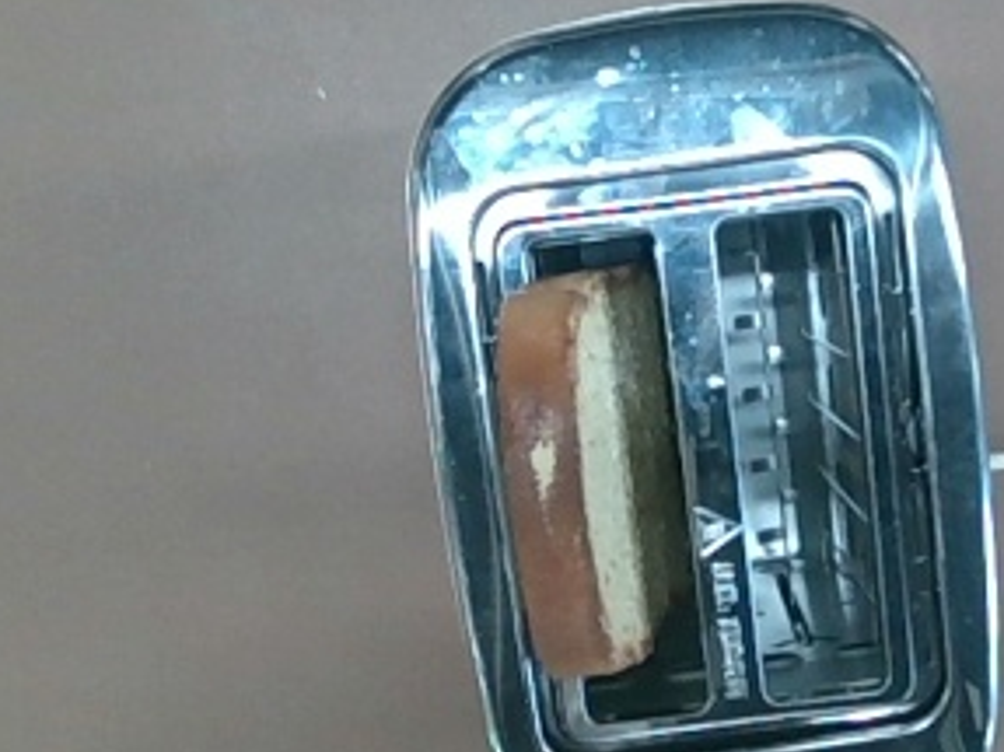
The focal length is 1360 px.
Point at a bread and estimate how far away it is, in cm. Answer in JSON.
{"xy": [589, 428], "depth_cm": 33.5}
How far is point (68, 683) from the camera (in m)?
0.57
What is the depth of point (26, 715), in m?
0.58
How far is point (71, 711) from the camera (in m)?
0.58
